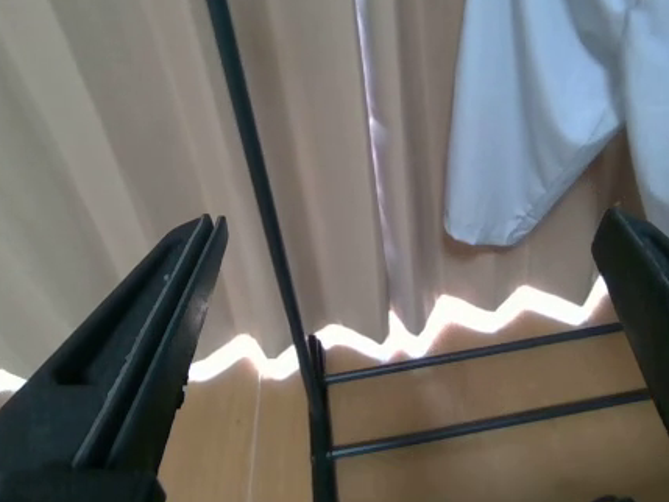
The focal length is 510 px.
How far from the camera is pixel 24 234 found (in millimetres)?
878

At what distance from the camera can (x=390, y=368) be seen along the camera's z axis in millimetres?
997

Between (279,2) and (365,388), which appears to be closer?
(279,2)

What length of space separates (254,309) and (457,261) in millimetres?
405

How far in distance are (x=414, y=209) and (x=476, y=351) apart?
0.33 metres

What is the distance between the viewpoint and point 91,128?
76.4 centimetres

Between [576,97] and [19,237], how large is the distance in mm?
906

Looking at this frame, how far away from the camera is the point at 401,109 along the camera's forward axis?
751mm

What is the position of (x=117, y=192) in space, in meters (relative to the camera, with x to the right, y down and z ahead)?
(-0.347, -0.094, 0.834)

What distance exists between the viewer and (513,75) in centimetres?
71.2

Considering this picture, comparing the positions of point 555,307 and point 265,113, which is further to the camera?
point 555,307

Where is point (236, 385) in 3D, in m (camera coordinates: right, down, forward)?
(-0.200, 0.274, 1.043)

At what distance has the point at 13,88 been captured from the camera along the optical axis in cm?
75.8

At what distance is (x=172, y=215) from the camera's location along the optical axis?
0.87 metres

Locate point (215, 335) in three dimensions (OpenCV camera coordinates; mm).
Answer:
(-245, 176, 1064)

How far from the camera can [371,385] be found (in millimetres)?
979

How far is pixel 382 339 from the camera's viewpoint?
40.95 inches

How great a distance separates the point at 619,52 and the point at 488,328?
1.964 feet

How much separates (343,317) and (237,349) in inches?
9.40

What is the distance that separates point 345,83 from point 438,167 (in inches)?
8.47
